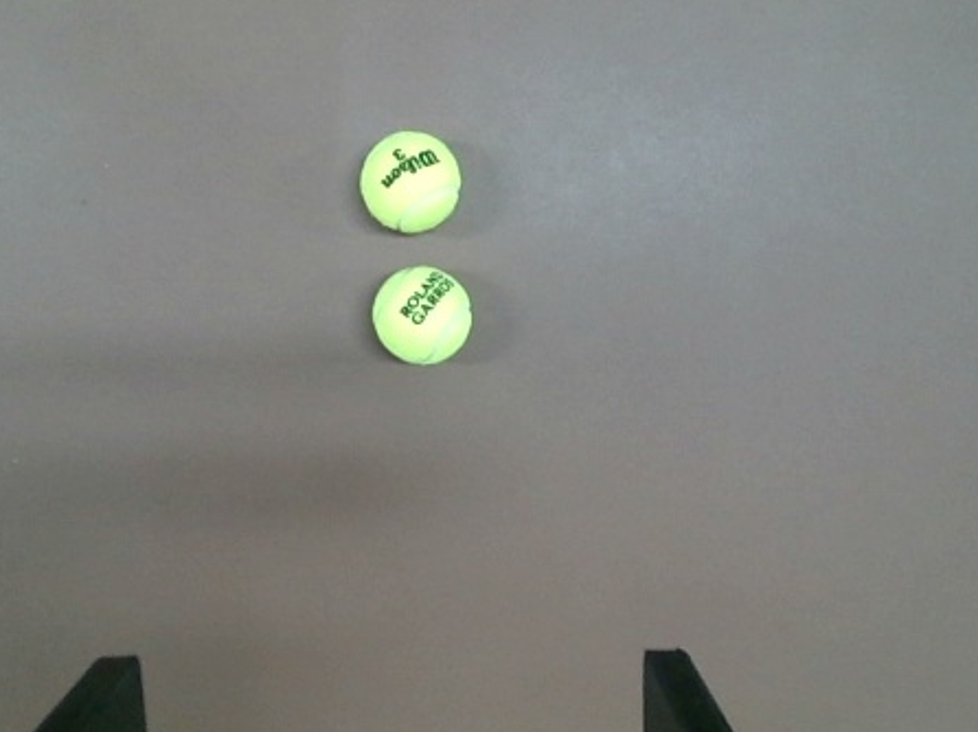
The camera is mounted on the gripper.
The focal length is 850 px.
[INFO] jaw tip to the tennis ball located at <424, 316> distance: 42cm
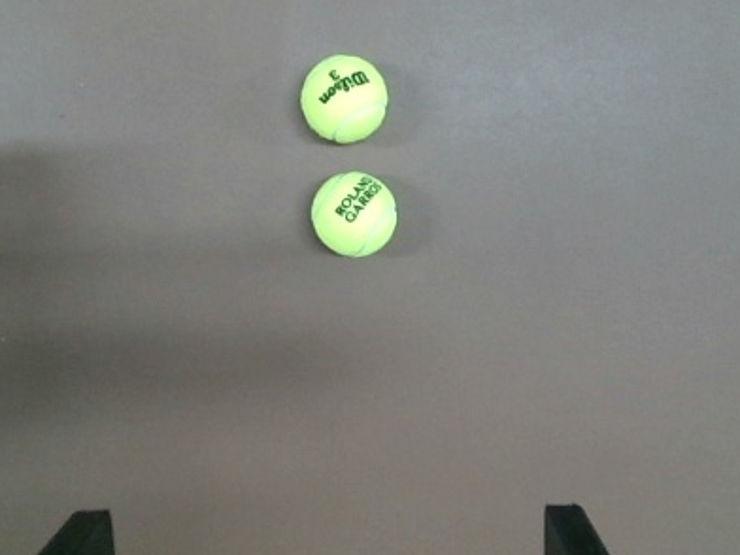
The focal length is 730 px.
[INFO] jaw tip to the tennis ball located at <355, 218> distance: 41cm
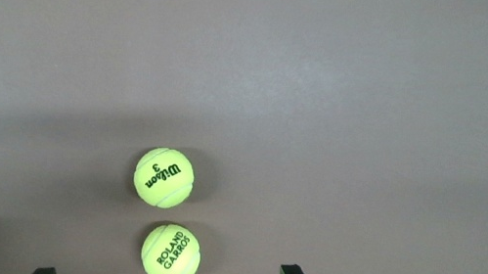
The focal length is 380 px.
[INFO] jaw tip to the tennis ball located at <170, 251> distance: 27cm
